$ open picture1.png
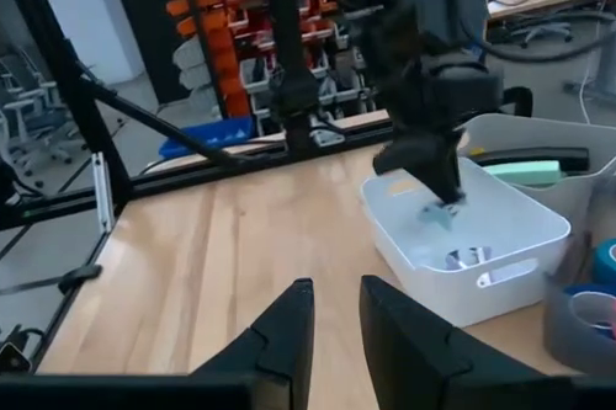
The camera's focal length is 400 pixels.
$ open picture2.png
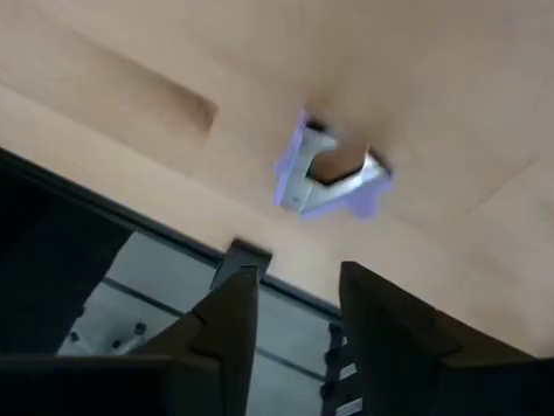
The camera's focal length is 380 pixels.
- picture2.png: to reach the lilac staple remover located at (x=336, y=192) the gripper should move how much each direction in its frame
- 0.022 m to the right / 0.005 m up / 0.064 m forward
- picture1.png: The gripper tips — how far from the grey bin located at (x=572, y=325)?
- 0.291 m
